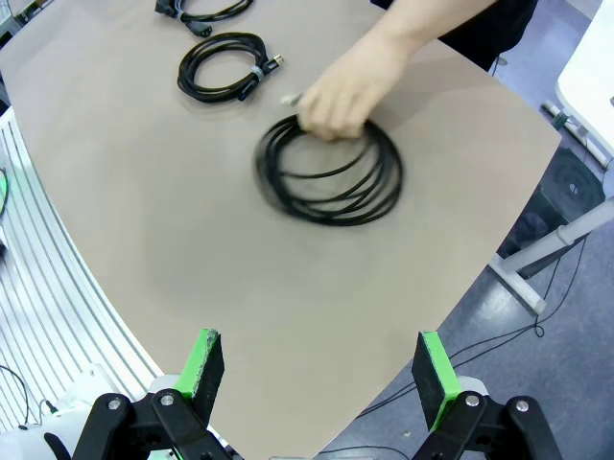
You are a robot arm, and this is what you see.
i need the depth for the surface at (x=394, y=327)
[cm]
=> 34.5
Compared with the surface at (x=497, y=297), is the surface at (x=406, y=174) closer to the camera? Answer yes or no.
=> yes
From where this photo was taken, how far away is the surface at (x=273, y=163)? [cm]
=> 39.8
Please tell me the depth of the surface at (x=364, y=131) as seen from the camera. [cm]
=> 41.4
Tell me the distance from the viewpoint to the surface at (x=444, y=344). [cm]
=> 119.6
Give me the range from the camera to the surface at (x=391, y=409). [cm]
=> 114.0
